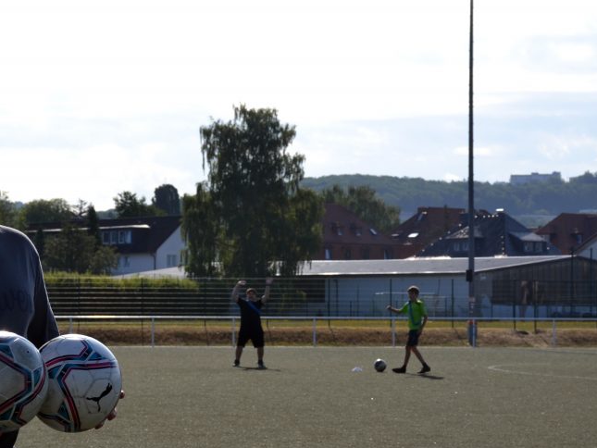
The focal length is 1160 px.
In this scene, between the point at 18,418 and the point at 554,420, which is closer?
the point at 18,418

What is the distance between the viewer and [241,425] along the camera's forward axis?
13.9 metres

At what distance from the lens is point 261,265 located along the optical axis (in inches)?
2589

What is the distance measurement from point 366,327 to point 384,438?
100 feet

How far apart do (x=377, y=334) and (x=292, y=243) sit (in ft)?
86.9

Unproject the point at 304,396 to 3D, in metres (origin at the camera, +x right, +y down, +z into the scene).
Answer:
(0.10, 2.68, 17.95)

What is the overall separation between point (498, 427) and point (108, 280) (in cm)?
3812

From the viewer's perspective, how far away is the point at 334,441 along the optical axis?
40.4 feet

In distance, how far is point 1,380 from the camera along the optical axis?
11.2ft

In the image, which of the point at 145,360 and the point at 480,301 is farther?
the point at 480,301

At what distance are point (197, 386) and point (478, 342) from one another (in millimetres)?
21429

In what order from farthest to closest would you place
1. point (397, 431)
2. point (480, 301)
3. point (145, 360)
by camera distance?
point (480, 301), point (145, 360), point (397, 431)

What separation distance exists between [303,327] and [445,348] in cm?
788

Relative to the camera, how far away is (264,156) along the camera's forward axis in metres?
67.6

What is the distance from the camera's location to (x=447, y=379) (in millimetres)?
22097

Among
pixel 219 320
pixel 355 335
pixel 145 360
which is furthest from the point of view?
pixel 219 320

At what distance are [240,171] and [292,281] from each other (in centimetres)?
1527

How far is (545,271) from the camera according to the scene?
6567 centimetres

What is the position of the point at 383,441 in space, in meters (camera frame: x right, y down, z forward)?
(0.91, 2.32, 12.42)

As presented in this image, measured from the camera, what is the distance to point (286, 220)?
66588 millimetres

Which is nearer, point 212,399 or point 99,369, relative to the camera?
point 99,369

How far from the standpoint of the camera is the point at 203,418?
14552mm

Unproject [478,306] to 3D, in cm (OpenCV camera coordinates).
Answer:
(871, 401, 5650)
